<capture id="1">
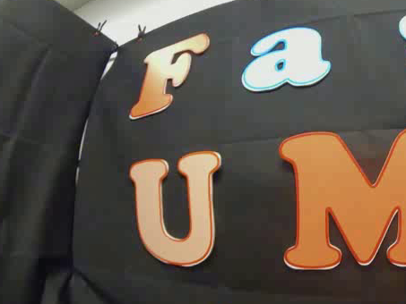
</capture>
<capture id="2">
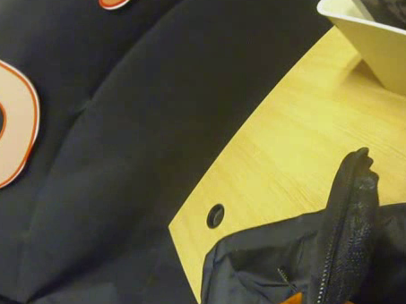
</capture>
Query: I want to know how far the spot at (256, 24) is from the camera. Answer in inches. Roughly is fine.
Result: 22 in
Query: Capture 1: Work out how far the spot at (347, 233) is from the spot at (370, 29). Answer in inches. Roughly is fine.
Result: 23 in
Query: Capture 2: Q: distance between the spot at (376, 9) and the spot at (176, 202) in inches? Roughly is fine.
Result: 25 in
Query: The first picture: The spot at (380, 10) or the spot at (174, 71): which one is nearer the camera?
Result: the spot at (380, 10)
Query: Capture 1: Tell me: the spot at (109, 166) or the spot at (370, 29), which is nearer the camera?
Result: the spot at (370, 29)
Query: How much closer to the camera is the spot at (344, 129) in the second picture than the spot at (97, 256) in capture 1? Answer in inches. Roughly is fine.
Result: 20 in
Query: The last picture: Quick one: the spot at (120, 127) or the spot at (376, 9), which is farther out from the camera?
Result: the spot at (120, 127)
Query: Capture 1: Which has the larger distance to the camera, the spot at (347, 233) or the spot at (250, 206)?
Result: the spot at (250, 206)
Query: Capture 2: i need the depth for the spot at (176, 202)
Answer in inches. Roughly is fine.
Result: 29 in
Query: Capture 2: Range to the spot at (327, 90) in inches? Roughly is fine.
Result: 20 in
